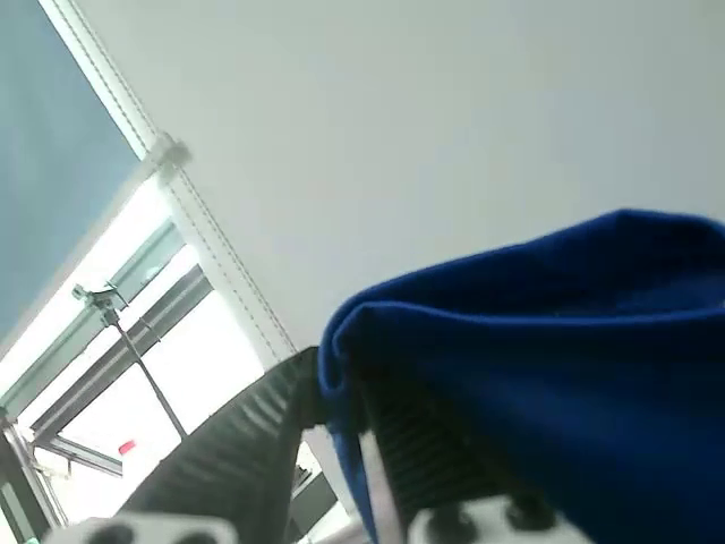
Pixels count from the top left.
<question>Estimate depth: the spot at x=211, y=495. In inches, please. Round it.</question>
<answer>3 inches.</answer>
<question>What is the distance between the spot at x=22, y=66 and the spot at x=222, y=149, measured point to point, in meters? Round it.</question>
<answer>0.66 meters.</answer>
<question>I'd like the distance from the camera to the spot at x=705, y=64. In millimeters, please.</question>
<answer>509 millimeters.</answer>
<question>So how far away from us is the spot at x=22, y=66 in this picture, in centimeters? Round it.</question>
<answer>107 centimeters.</answer>
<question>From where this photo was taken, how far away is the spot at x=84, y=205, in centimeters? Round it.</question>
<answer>104 centimeters.</answer>
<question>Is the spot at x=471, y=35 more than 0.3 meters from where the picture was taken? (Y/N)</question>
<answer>Y.</answer>
